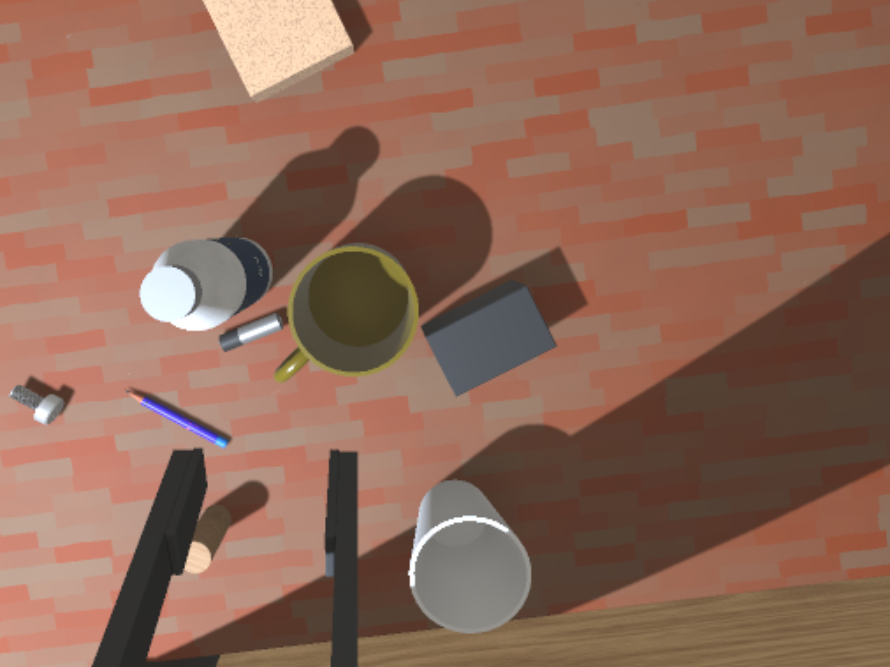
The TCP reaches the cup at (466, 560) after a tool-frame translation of 10.4 cm to the right, 32.0 cm down and 22.5 cm forward.
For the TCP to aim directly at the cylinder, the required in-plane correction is 9.3 cm to the left and 28.3 cm down.
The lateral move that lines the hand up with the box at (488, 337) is 11.2 cm to the right.
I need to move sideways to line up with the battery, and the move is 6.5 cm to the left.
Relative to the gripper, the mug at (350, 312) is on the right.
